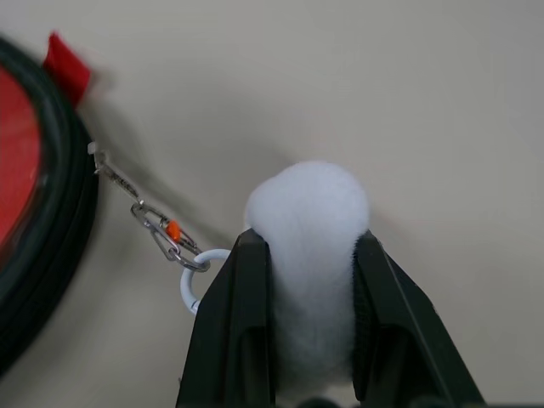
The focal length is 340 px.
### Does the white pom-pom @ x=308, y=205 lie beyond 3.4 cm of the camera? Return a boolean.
true

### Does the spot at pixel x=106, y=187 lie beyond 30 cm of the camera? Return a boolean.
false

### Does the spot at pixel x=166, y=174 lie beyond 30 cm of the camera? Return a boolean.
false

